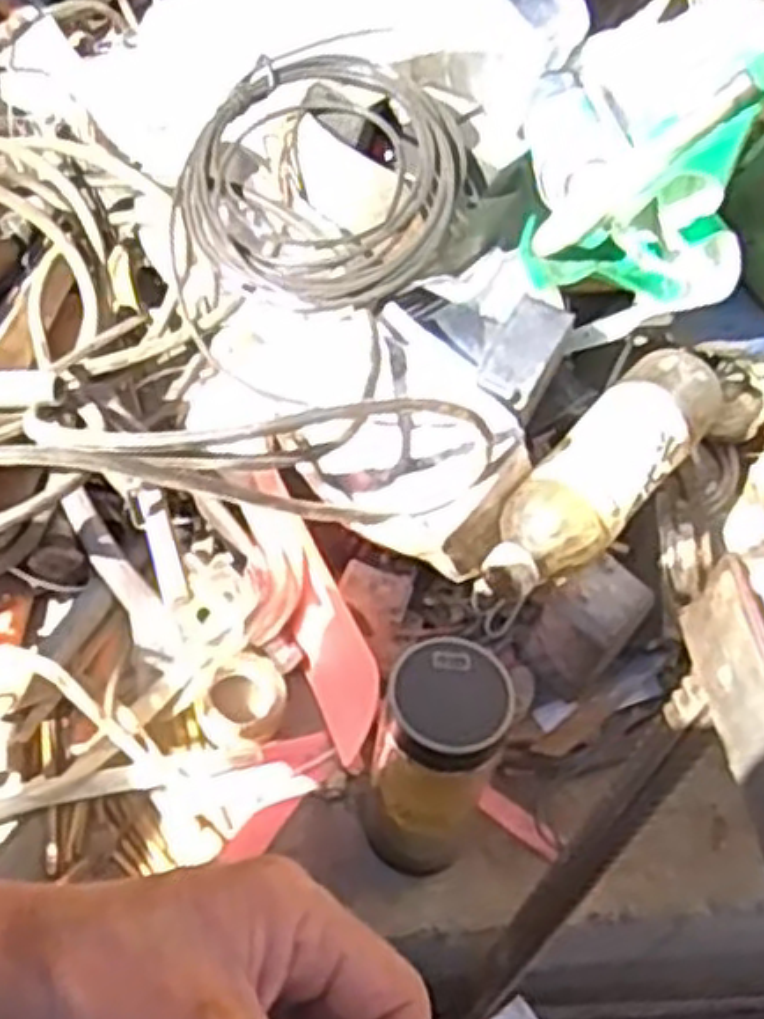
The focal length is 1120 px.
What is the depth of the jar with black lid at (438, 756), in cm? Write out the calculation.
Endpoints: (476, 643), (388, 865)
Actual size ≈ 13.6 cm
Size in pixels = √((476 - 388)² + (865 - 643)²) = 239 px
Depth = focal length · actual size / size in pixels = 1120 · 13.6 / 239 = 63.7 cm
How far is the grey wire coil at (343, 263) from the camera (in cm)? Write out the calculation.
Endpoints: (176, 185), (468, 185)
Actual size ≈ 20.1 cm
Size in pixels = 468 - 176 = 292 px
Depth = focal length · actual size / size in pixels = 1120 · 20.1 / 292 = 77.1 cm
